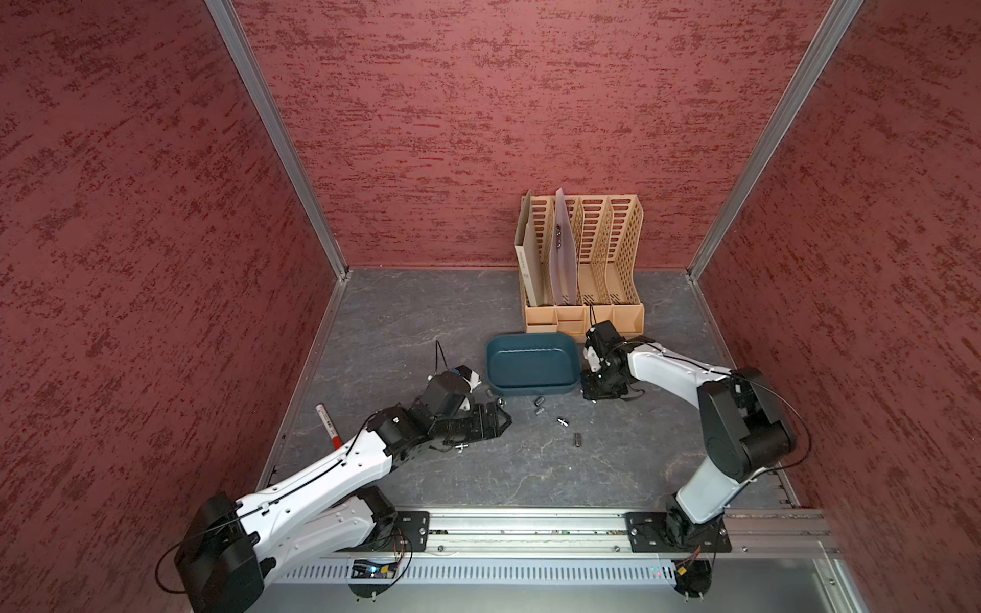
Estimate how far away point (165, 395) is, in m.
0.616
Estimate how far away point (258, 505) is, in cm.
43.3
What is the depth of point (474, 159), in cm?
96.1
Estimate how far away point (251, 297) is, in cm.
82.8
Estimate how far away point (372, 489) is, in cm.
68.7
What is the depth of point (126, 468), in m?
0.550
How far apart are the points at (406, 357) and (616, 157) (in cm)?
77.5
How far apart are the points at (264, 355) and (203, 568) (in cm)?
53.8
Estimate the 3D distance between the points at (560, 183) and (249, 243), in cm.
77.3
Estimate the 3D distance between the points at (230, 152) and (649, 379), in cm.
93.7
